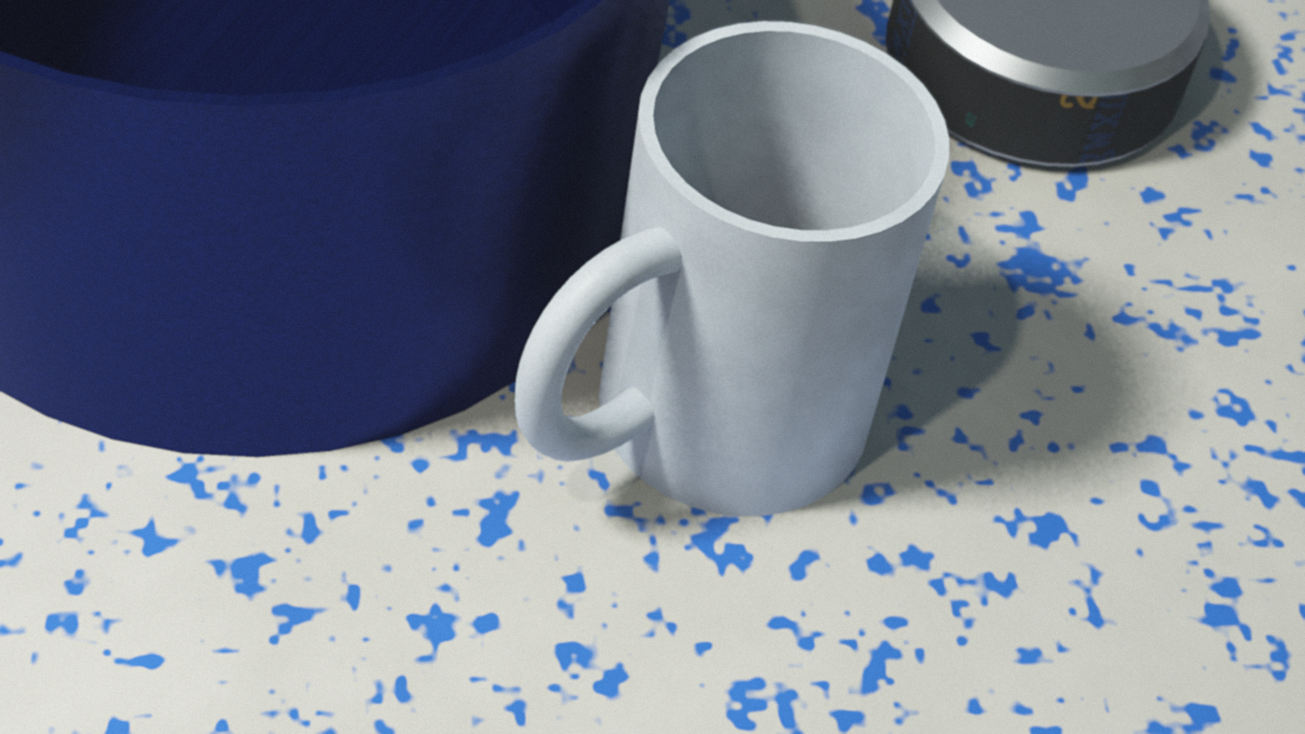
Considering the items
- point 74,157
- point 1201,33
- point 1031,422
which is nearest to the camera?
point 74,157

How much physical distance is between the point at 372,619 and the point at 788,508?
10.1 centimetres

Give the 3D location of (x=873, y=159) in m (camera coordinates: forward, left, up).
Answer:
(0.507, -0.050, 0.047)

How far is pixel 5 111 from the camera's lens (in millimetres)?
441

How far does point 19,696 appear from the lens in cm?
47.3

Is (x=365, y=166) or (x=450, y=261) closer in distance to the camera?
(x=365, y=166)

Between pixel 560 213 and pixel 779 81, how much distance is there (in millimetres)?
58

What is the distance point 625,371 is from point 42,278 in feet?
0.43

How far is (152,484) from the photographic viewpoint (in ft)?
1.68

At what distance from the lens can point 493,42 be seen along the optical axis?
0.61 m

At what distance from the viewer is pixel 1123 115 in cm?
59.5

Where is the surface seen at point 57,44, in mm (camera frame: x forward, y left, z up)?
(594, 158, 86)

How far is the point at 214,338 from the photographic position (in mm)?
485

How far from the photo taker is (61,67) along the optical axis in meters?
0.59

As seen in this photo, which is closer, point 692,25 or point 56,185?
point 56,185

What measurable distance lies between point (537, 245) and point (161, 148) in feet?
0.32

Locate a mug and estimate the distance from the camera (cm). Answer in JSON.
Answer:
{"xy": [738, 301], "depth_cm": 46.8}

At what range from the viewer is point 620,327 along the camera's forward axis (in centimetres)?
50.7
